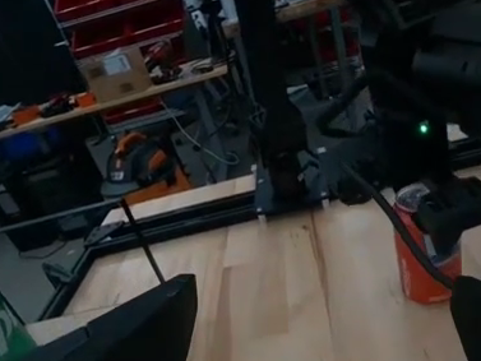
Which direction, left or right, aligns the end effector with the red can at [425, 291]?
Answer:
right
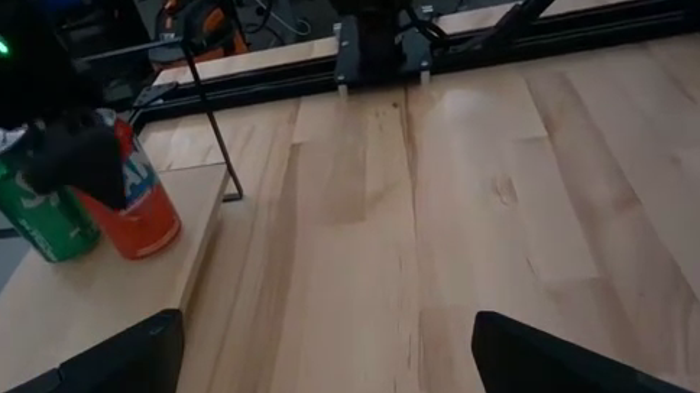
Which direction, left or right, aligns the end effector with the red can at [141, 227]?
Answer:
left
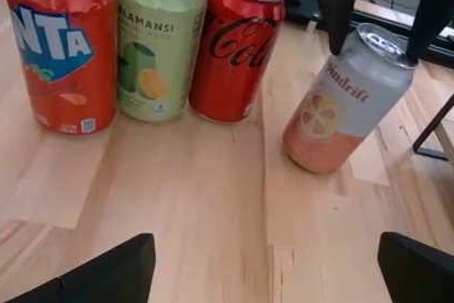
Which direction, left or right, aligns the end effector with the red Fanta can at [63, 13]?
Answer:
left
